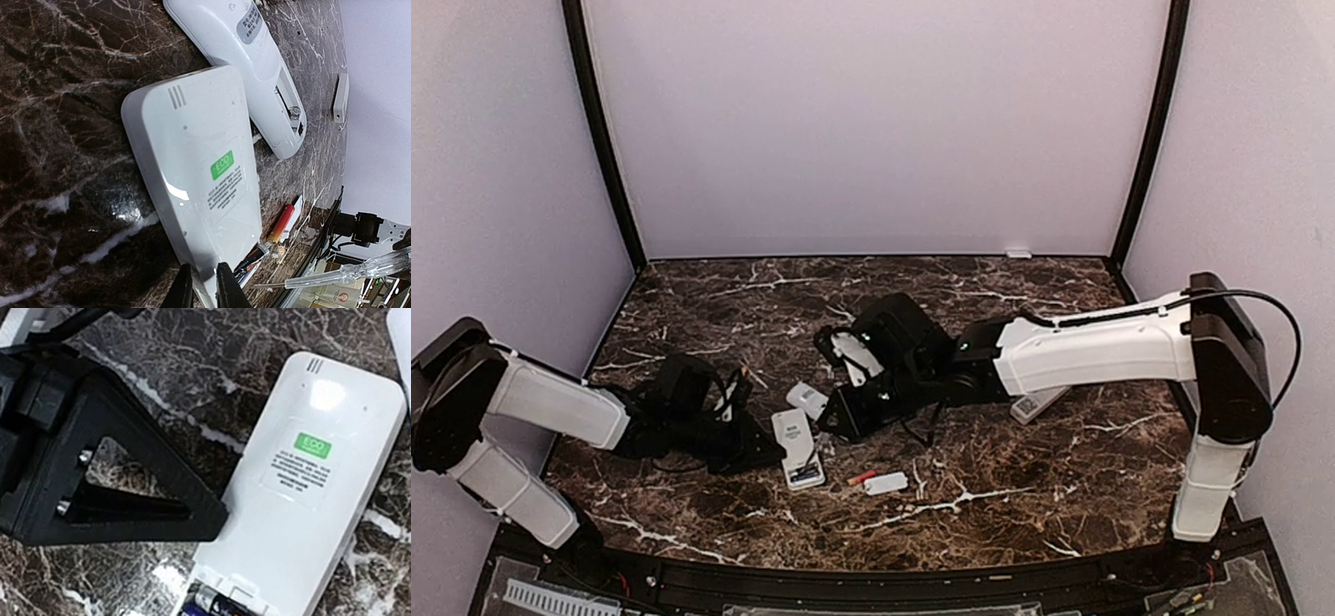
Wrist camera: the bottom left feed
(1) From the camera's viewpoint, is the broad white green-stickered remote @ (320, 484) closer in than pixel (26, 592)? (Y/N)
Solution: Y
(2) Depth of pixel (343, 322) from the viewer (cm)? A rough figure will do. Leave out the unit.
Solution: 22
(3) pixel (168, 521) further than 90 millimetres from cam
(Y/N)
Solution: Y
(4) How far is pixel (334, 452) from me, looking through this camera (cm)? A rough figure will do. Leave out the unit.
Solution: 19
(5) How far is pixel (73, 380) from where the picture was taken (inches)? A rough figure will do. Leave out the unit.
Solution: 6
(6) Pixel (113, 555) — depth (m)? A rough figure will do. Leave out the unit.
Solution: 0.25
